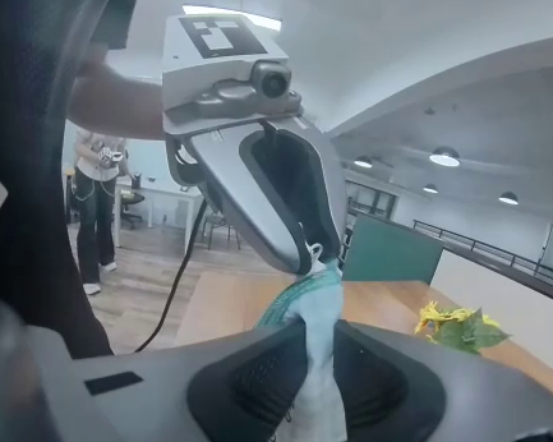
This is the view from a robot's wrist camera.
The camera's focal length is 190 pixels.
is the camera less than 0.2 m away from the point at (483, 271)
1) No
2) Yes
1

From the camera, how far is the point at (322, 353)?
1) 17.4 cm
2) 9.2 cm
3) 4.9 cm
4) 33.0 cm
2

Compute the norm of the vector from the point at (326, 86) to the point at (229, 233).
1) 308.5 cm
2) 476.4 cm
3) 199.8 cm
1

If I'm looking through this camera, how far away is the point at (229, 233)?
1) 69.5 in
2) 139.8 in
2

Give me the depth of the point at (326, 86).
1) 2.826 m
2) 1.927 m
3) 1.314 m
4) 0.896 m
1

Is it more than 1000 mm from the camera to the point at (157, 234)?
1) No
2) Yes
2

